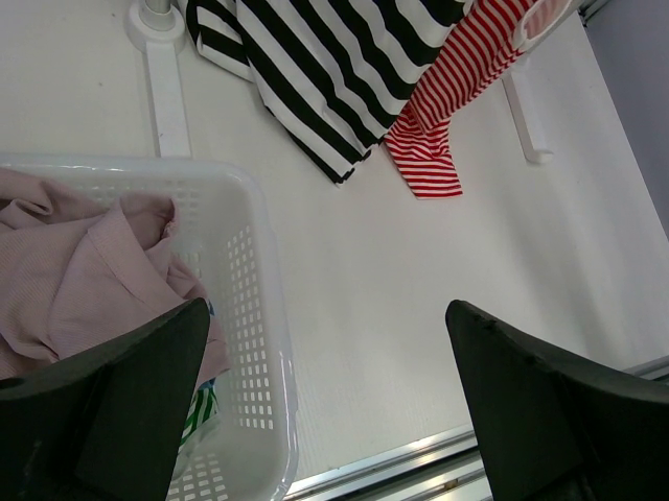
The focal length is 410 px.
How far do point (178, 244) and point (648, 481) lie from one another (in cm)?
39.2

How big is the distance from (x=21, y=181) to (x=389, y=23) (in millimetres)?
312

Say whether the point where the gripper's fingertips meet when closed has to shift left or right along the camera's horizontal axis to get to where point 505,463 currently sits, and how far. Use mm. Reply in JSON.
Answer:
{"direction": "right", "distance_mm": 44}

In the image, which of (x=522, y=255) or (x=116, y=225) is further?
(x=522, y=255)

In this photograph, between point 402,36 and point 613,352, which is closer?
point 402,36

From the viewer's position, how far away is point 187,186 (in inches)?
13.04

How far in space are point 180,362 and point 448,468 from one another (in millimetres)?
420

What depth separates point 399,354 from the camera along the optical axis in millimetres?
460

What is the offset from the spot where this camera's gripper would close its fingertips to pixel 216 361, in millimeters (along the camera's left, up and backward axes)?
(90, -64, -165)

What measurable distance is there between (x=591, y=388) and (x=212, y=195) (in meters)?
0.322

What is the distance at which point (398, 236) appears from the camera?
503 millimetres

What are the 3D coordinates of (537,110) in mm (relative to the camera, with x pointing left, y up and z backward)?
(-337, 242, -675)

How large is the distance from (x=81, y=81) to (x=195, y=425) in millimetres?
360

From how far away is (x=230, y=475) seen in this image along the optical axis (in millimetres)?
307

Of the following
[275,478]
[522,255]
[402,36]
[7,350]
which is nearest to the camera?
[7,350]

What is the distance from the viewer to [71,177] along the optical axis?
0.294 m

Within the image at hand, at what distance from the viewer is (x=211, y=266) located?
0.400 metres

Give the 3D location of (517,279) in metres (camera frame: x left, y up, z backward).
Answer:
(-0.249, -0.034, -0.555)

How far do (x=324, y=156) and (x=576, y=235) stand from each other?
1.388ft

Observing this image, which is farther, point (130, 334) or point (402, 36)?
point (402, 36)

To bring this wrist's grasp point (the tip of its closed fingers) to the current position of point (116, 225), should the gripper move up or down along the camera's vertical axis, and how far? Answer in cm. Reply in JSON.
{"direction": "up", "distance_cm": 3.8}

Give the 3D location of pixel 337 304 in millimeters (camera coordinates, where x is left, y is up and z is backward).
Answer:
(-1, -55, -448)

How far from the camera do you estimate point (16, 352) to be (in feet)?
0.781

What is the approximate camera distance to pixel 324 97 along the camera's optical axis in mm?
455

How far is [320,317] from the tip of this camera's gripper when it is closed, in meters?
0.293

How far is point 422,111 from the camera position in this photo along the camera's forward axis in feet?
1.643

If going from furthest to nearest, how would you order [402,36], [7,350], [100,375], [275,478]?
1. [402,36]
2. [275,478]
3. [7,350]
4. [100,375]
